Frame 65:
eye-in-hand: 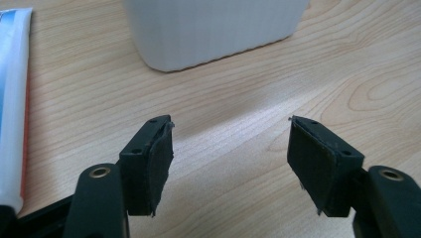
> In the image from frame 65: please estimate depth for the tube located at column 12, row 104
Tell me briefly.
The tube located at column 12, row 104 sits about 11.9 centimeters away.
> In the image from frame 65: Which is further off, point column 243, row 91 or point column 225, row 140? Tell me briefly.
Point column 243, row 91.
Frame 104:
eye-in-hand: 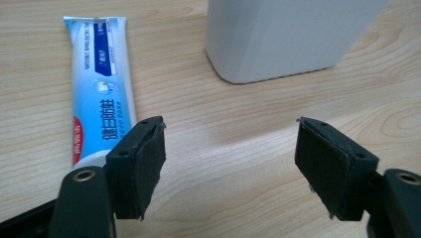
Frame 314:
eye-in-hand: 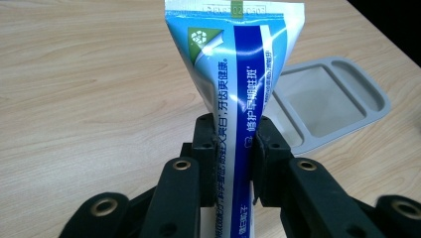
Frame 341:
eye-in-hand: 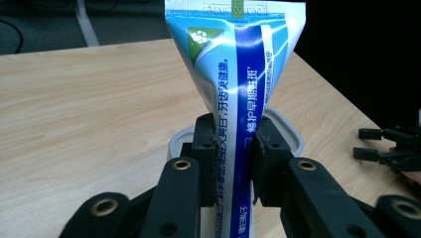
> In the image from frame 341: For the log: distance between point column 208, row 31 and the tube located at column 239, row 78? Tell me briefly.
Best guess: 1.9 centimeters.
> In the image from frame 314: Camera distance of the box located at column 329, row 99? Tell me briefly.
Its depth is about 20.1 centimeters.
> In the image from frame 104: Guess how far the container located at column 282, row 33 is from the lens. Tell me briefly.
Depth: 16.7 centimeters.
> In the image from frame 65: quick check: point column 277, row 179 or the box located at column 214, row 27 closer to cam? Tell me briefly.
It looks like point column 277, row 179 is nearer.
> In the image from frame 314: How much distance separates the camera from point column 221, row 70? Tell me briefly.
It's 7.5 centimeters away.
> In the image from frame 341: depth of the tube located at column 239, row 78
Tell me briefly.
Its depth is about 7.7 centimeters.
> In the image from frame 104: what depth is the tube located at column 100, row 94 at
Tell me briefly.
It's about 13.8 centimeters away.
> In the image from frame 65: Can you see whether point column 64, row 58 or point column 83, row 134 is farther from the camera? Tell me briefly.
It would be point column 64, row 58.
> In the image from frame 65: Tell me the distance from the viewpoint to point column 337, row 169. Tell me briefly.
I'd say 6.6 centimeters.
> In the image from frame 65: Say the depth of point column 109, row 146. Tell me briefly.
The depth is 13.0 centimeters.
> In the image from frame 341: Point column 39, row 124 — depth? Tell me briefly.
I'd say 29.0 centimeters.
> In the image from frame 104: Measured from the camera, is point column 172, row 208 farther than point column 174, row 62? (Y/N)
N
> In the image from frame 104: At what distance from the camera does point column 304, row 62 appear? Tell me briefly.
About 20.7 centimeters from the camera.
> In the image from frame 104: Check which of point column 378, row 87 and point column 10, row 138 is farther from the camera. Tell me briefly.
The farther one is point column 378, row 87.
